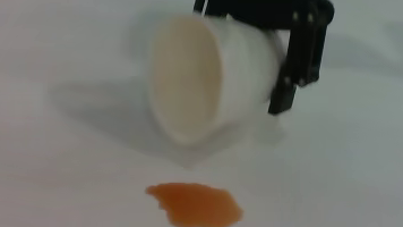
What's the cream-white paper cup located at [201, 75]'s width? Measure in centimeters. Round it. Something like 8 cm.
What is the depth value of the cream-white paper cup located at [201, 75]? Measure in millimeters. Maybe 416 mm.
